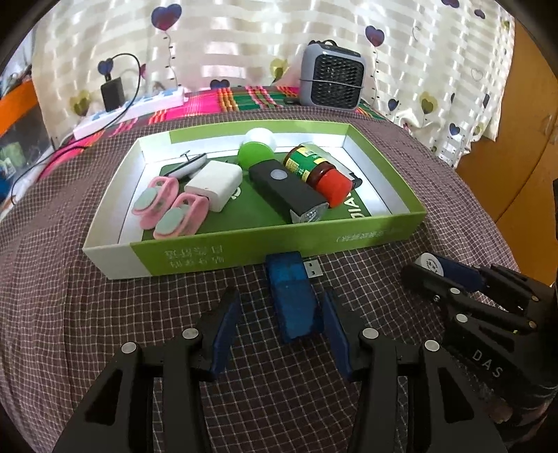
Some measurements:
Q: what is distance of the spot at [264, 174] to the camera
No need to be exact.
A: roughly 16 centimeters
Q: what is distance of the spot at [146, 259] to the camera
No need to be exact.
A: roughly 11 centimeters
Q: what is distance of the spot at [383, 278] to the camera
No need to be exact.
A: roughly 14 centimeters
Q: what is distance of the spot at [219, 129] to the camera
No need to be exact.
A: roughly 19 centimeters
Q: what is distance of the spot at [223, 109] to the camera
No need to be exact.
A: roughly 30 centimeters
Q: what is distance of the spot at [153, 351] to the camera
No need to be exact.
A: roughly 7 centimeters
